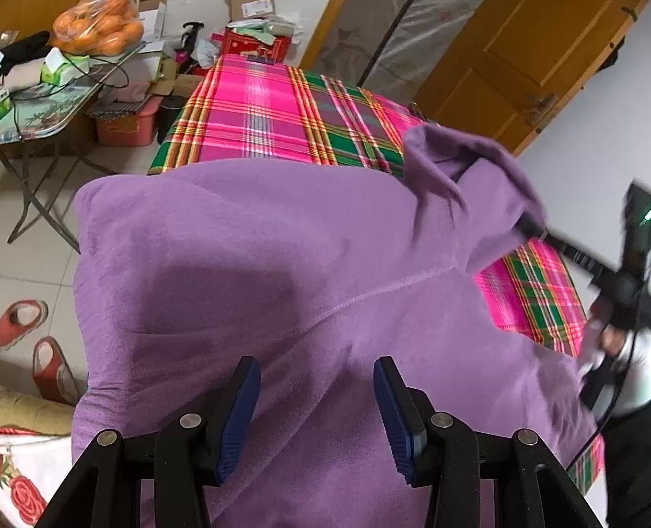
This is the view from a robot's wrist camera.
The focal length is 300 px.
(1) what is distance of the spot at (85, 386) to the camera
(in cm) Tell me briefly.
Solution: In camera coordinates, the spot at (85, 386) has a depth of 57.9 cm.
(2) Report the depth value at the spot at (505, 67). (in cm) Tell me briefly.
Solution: From the lens, the spot at (505, 67) is about 98.0 cm away.
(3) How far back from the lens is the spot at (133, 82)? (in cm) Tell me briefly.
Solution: The spot at (133, 82) lies at roughly 90.8 cm from the camera.
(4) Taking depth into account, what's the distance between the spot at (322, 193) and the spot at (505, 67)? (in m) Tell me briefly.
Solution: The spot at (322, 193) and the spot at (505, 67) are 1.454 m apart.
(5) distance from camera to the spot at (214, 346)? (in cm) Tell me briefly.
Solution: Looking through the camera, the spot at (214, 346) is about 14.1 cm away.
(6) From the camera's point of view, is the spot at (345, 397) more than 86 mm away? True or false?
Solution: true
